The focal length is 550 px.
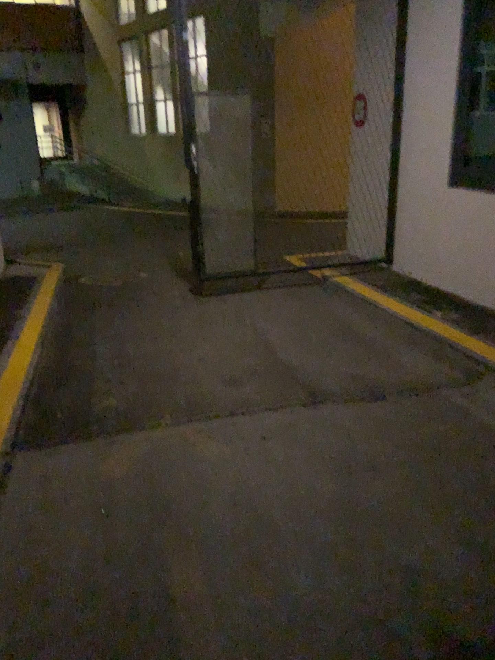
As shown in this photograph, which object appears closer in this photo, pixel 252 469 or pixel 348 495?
pixel 348 495

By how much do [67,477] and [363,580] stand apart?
1.49 metres

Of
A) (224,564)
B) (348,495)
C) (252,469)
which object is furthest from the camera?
(252,469)

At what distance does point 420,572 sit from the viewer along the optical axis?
194cm

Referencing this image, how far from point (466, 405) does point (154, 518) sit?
77.8 inches

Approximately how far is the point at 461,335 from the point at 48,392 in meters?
3.02

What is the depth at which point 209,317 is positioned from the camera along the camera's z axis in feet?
16.2

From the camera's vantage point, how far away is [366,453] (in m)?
2.73

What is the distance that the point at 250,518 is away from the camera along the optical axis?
2.28 meters

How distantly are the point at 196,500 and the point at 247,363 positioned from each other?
5.35 ft

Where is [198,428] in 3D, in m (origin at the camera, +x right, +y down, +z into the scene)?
(-0.27, 0.60, 3.10)

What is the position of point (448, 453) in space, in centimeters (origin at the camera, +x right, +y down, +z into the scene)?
(100, 65, 271)

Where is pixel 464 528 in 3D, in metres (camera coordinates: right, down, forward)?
(0.86, 0.81, 2.16)

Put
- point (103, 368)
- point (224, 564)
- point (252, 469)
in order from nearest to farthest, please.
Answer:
point (224, 564) < point (252, 469) < point (103, 368)

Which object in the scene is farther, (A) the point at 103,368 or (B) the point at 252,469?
(A) the point at 103,368

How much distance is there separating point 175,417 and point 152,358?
3.15 ft

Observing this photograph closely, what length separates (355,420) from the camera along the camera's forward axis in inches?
122

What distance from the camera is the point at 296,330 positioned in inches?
180

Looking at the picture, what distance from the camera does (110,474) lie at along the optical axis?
105 inches

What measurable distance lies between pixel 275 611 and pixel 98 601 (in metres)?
0.62

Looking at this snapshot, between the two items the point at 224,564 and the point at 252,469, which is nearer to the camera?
the point at 224,564

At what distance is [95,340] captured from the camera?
4477 millimetres

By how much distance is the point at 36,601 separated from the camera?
1.90 metres
